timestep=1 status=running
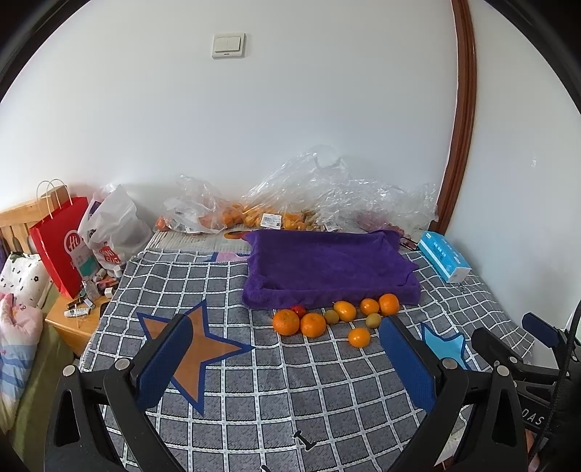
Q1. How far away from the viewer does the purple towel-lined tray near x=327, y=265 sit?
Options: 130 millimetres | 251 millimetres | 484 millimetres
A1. 484 millimetres

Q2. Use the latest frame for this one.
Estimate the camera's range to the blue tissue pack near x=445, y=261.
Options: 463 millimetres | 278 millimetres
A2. 463 millimetres

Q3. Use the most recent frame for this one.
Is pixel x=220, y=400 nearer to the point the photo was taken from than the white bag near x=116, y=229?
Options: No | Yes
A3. Yes

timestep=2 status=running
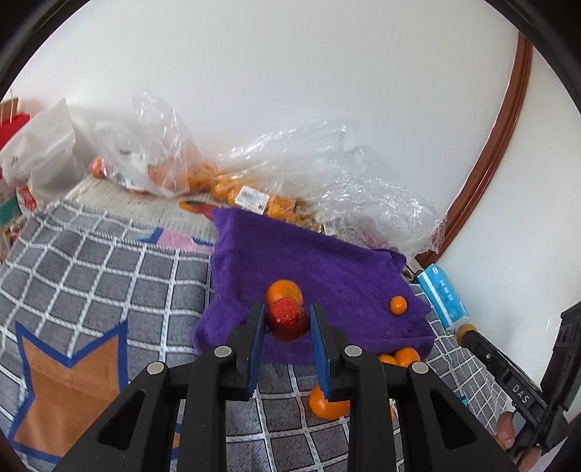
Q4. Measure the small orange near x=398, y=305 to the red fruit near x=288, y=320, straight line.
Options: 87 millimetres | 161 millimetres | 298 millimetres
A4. 298 millimetres

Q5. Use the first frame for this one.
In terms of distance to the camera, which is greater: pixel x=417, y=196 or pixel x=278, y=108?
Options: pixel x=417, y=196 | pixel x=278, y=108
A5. pixel x=417, y=196

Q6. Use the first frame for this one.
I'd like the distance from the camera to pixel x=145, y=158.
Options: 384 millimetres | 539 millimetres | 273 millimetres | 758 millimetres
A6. 539 millimetres

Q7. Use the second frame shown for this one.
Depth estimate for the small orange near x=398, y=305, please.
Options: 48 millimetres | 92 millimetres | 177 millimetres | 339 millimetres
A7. 339 millimetres

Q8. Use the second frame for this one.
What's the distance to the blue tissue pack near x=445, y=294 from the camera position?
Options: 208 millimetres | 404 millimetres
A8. 404 millimetres

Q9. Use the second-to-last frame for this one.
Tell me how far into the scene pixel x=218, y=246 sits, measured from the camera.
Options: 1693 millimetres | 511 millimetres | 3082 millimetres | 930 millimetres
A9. 511 millimetres

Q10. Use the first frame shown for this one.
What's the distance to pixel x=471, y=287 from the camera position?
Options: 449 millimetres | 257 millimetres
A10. 449 millimetres

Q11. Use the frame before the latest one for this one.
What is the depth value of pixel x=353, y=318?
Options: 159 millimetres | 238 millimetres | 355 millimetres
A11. 355 millimetres

